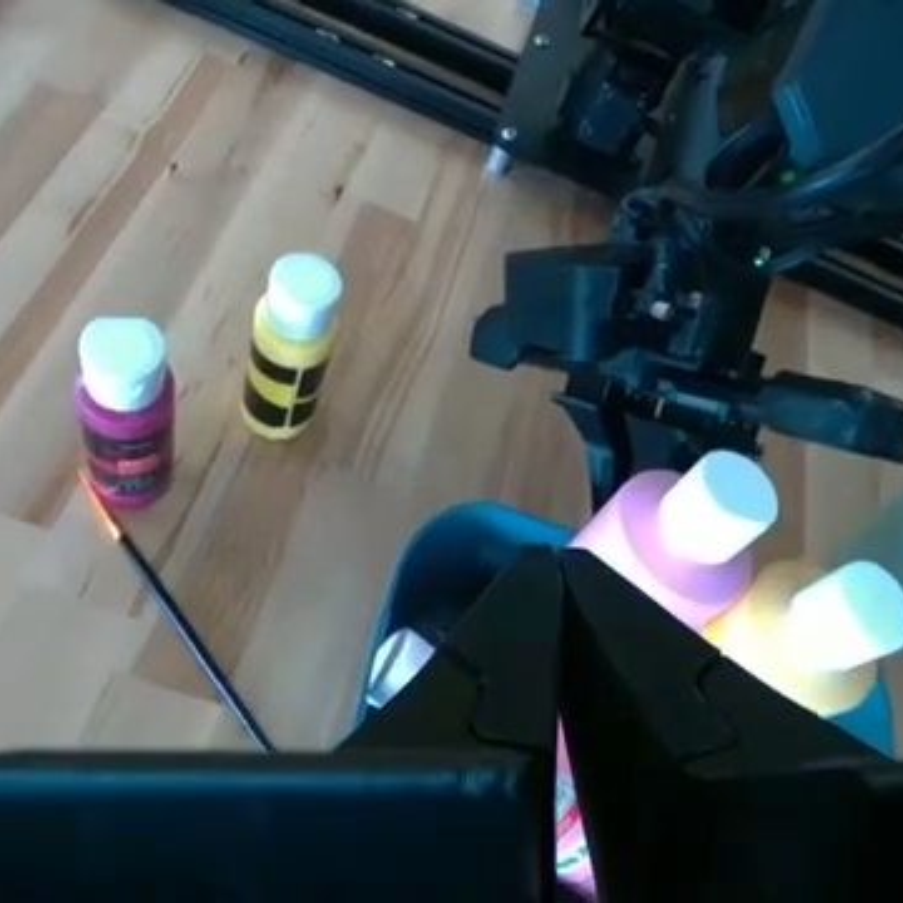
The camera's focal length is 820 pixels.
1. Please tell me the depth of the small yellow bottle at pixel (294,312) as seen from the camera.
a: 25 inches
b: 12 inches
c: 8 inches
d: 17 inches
b: 12 inches
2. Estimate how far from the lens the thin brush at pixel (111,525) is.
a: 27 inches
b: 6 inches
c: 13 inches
c: 13 inches
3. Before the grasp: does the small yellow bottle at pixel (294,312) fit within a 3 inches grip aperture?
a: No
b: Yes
b: Yes
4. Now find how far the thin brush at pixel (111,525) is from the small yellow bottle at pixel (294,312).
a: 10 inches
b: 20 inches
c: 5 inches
c: 5 inches
